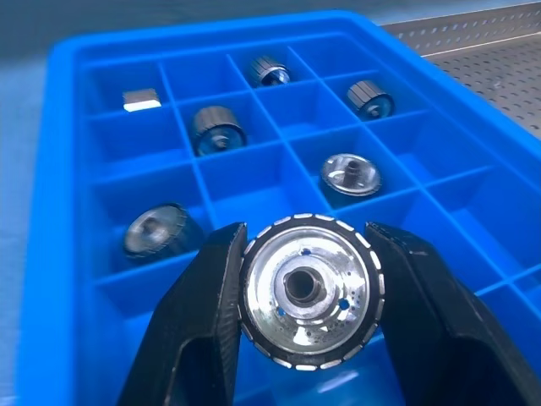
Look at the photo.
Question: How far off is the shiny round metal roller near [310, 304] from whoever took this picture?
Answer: 86 mm.

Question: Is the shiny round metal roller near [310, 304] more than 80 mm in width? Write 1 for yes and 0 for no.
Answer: 0

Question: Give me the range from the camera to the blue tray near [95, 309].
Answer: 113 mm.

